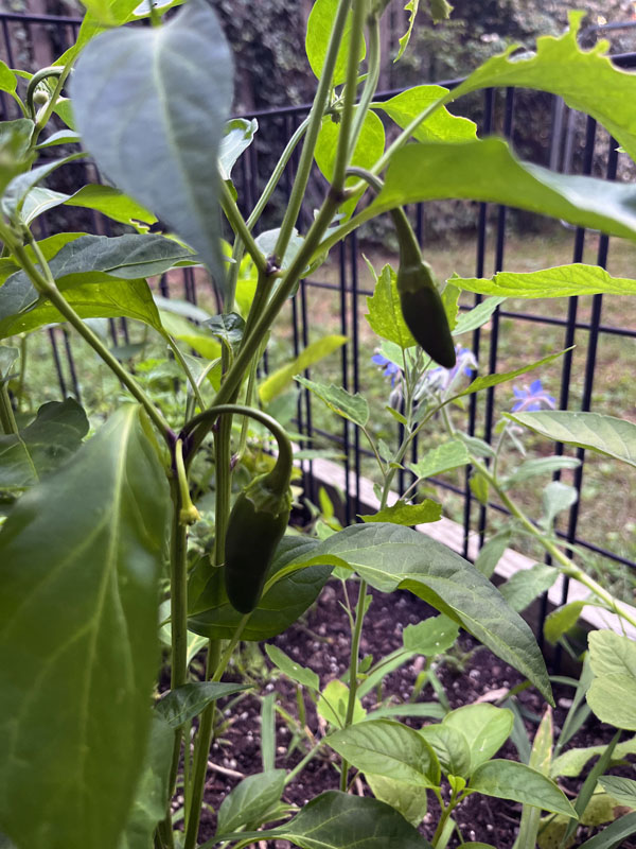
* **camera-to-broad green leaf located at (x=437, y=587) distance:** 35 centimetres
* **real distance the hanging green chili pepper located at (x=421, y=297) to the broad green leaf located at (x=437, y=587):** 12 centimetres
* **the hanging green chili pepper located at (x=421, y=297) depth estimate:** 30 centimetres
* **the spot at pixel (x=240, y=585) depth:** 32 centimetres
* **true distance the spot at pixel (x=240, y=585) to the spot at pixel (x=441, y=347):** 12 centimetres
